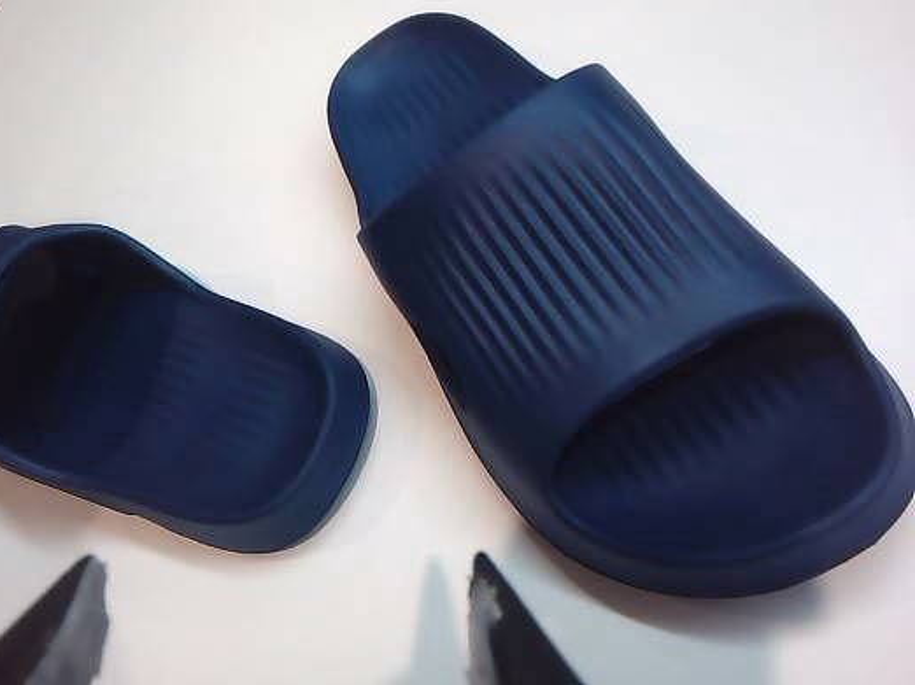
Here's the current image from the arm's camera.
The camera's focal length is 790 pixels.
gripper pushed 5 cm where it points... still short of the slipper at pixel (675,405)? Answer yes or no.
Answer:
yes
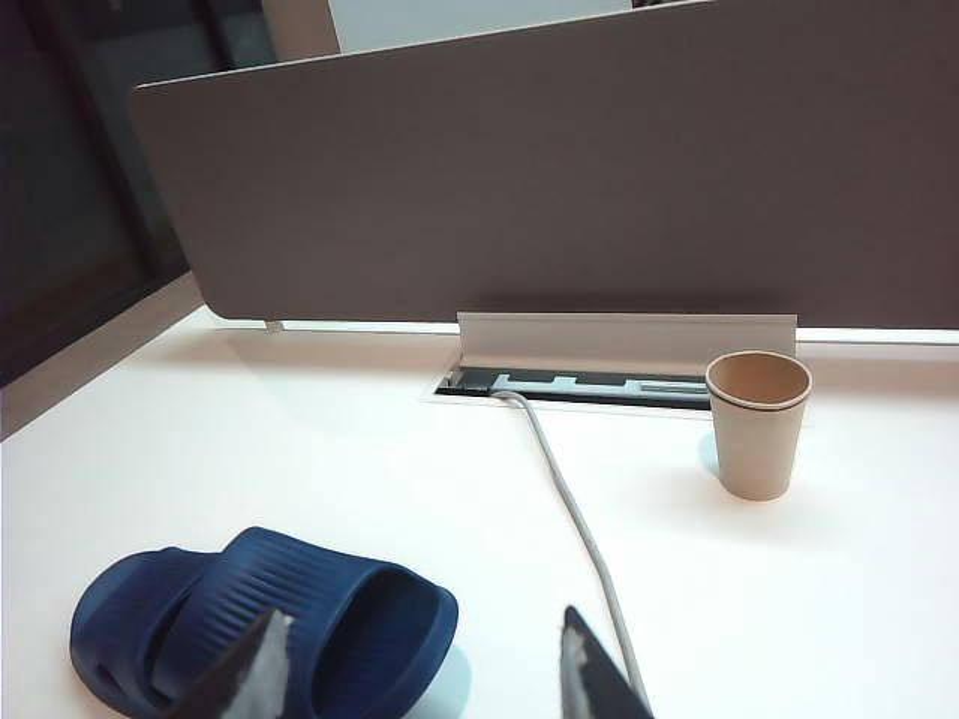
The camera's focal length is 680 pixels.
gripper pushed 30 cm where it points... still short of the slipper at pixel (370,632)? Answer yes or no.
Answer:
no
